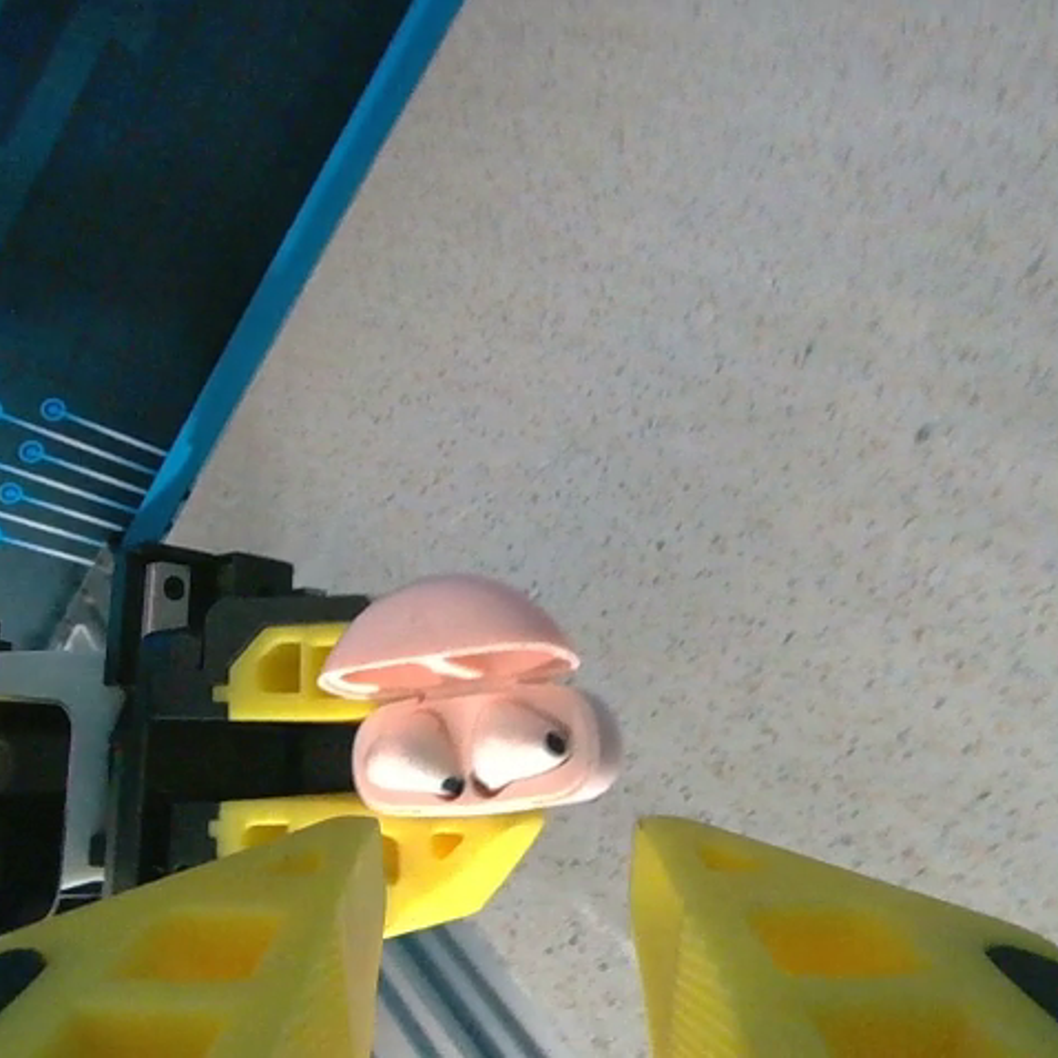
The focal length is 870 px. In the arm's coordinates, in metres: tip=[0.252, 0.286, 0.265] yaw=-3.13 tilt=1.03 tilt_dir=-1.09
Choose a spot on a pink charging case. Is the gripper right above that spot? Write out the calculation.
Pink charging case: at (476, 731)
Going straight down, the gripper lands at: (978, 892)
Offset right in the image ≈ -0.034 m
Offset up in the image ≈ 0.023 m
Image right, in the arm's axes = (cos(yaw), sin(yaw)) = (cos(-3.13), sin(-3.13)) = (-1.000, -0.012)
Image up, in the arm's axes = (-sin(yaw), cos(yaw)) = (0.012, -1.000)
Move = offset right * image right + offset up * image up = -0.034 * (-1.000, -0.012) + 0.023 * (0.012, -1.000) = (0.034, -0.023) m
New position = tip + move = (0.252, 0.286) + (0.034, -0.023) = (0.286, 0.263) m
Distance to move = sqrt(0.034^2 + (-0.023)^2) = 0.041 m
Lined up (within 0.02 m)? 0.041 >= 0.02, so no
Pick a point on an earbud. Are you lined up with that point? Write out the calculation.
Earbud: at (521, 747)
Going straight down, the gripper lands at: (978, 892)
Offset right in the image ≈ -0.025 m
Offset up in the image ≈ 0.019 m
Image right, in the arm's axes = (cos(yaw), sin(yaw)) = (cos(-3.13), sin(-3.13)) = (-1.000, -0.012)
Image up, in the arm's axes = (-sin(yaw), cos(yaw)) = (0.012, -1.000)
Move = offset right * image right + offset up * image up = -0.025 * (-1.000, -0.012) + 0.019 * (0.012, -1.000) = (0.025, -0.019) m
New position = tip + move = (0.252, 0.286) + (0.025, -0.019) = (0.277, 0.267) m
Distance to move = sqrt(0.025^2 + (-0.019)^2) = 0.031 m
Lined up (within 0.02 m)? 0.031 >= 0.02, so no
